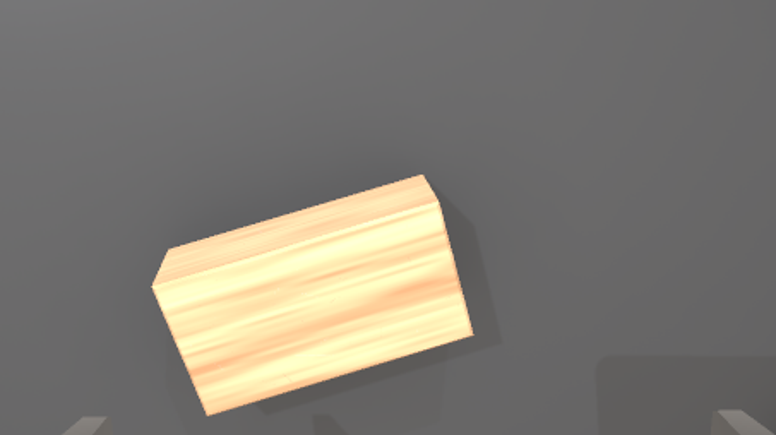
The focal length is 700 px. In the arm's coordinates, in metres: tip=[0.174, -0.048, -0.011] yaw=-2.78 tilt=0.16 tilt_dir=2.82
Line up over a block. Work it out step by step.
Block: pixel (312, 295)
Spot straight below the gripper: (378, 299)
Offset right in the image ~ -0.015 m
Offset up in the image ~ 0.003 m
Image right, in the arm's axes = (cos(yaw), sin(yaw)) = (cos(-2.78), sin(-2.78)) = (-0.935, -0.354)
Image up, in the arm's axes = (-sin(yaw), cos(yaw)) = (0.354, -0.935)
Move = offset right * image right + offset up * image up = -0.015 * (-0.935, -0.354) + 0.003 * (0.354, -0.935) = (0.015, 0.003) m
New position = tip + move = (0.174, -0.048) + (0.015, 0.003) = (0.189, -0.045) m
Distance to move = sqrt(0.015**2 + 0.003**2) = 0.015 m
Already lined up (within 0.02 m)? 0.015 < 0.02, so yes
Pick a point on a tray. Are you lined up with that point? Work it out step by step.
Tray: pixel (281, 29)
Spot straight below the gripper: (378, 299)
Offset right in the image ~ -0.020 m
Offset up in the image ~ 0.061 m
Image right, in the arm's axes = (cos(yaw), sin(yaw)) = (cos(-2.78), sin(-2.78)) = (-0.935, -0.354)
Image up, in the arm's axes = (-sin(yaw), cos(yaw)) = (0.354, -0.935)
Move = offset right * image right + offset up * image up = -0.020 * (-0.935, -0.354) + 0.061 * (0.354, -0.935) = (0.040, -0.050) m
New position = tip + move = (0.174, -0.048) + (0.040, -0.050) = (0.214, -0.098) m
Distance to move = sqrt(0.040**2 + (-0.050)**2) = 0.064 m
Lined up (within 0.02 m)? 0.064 >= 0.02, so no
